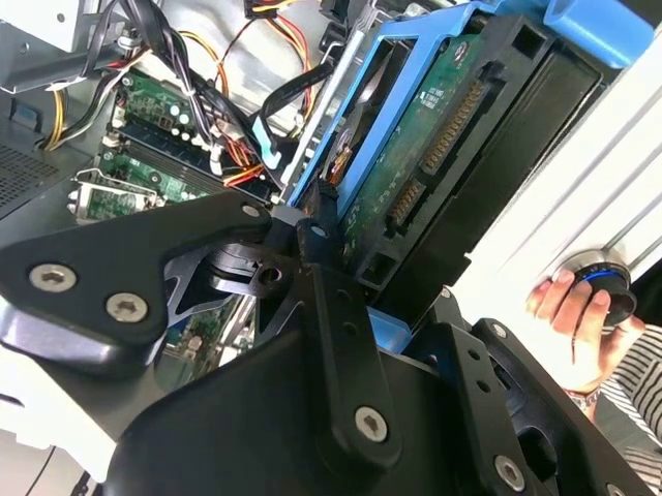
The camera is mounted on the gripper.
z offset the blue-ringed knob near [606, 284] from the point at [598, 24]	31.1 centimeters
z offset the point at [561, 272] from the point at [23, 73]	20.9 centimeters
z offset the point at [443, 124] from the point at [458, 473]	3.3 centimeters
